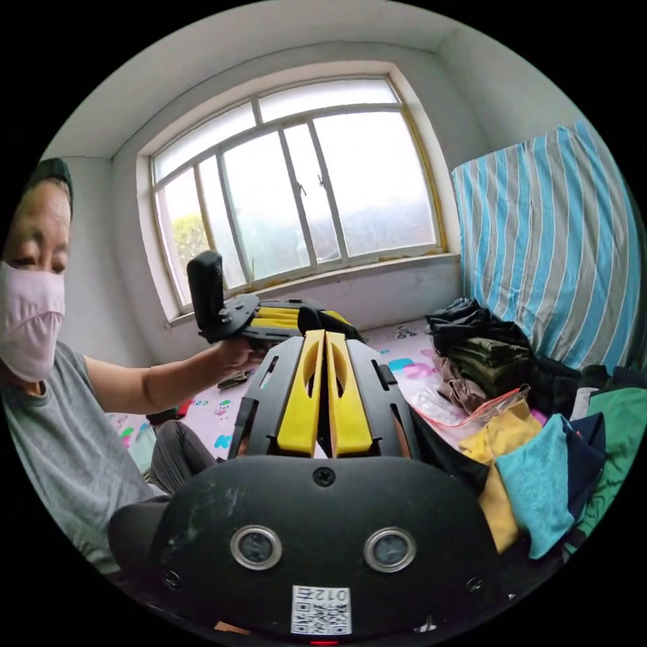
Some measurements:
The point at (212,232) — depth?
[A] 1.38 metres [B] 0.71 metres
A
What's the z-distance of the point at (299,267) from the camera?
[A] 1.52 metres [B] 2.97 metres
A
What's the depth of the point at (337,191) in this frame?
[A] 1.23 metres [B] 2.02 metres [C] 0.75 metres [D] 0.46 metres
A
checking depth order, the point at (271,191) or the point at (169,265) nearer the camera?
[A] the point at (271,191) [B] the point at (169,265)
A
How far is the point at (371,170) from where the picture was taken?
[A] 4.71 metres [B] 2.32 metres [C] 1.14 metres
C
Please report the distance between the lens and the point at (306,265).
[A] 1.50 metres [B] 2.60 metres
A
Length of the straight line joining the point at (299,267) and the point at (306,265)?
[A] 0.17 metres [B] 0.06 metres [C] 0.11 metres
B
